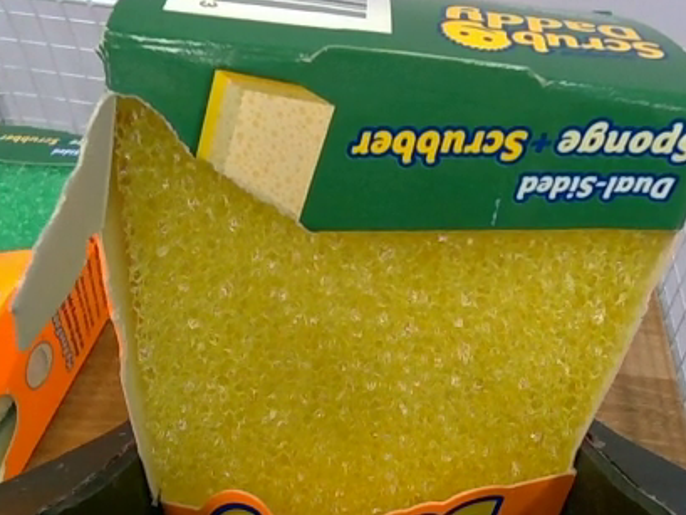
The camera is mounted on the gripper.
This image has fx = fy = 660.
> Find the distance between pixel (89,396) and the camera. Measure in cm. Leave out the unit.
20.7
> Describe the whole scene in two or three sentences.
A Scrub Daddy dual-sided sponge and scrubber pack fills most of the view, with its green card upside down and a porous yellow sponge showing through the opening. Dark gripper parts are visible at the bottom corners. To the left is more orange and green packaging with a green sponge-like material, and there is white wire mesh behind.
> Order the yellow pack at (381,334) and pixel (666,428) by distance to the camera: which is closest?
yellow pack at (381,334)
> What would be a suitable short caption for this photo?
A close-up of an upside-down Scrub Daddy sponge pack with its yellow sponge showing.
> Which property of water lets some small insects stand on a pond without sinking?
Surface tension
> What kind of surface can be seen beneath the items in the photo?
It is a brown surface with a wood-grain look.
